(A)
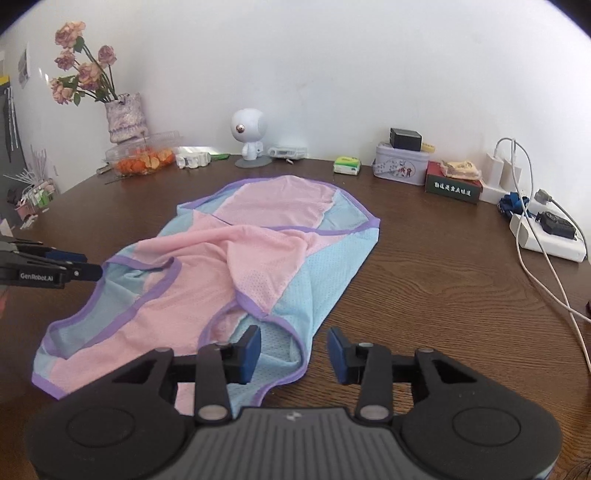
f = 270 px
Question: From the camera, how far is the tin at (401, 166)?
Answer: 18.5 inches

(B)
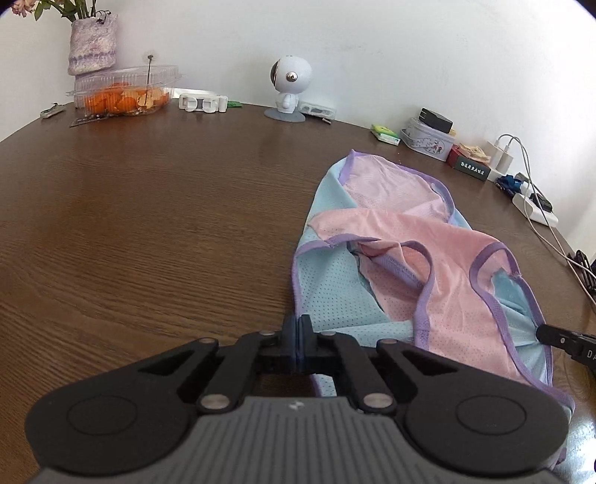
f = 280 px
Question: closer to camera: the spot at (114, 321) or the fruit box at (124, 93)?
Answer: the spot at (114, 321)

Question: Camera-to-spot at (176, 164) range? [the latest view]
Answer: 12.1 inches

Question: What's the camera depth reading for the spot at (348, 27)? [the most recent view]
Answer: 17.6 inches

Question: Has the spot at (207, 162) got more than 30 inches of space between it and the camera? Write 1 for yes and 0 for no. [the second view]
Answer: 0

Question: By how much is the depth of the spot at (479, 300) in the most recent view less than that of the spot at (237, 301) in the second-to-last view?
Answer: 2.2 inches

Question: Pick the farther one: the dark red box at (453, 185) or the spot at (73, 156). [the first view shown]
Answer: the spot at (73, 156)

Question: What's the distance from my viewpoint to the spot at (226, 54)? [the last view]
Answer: 19.6 inches

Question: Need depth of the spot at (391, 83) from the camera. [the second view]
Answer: 20.5 inches

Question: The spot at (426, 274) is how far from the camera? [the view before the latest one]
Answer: 11.0 inches

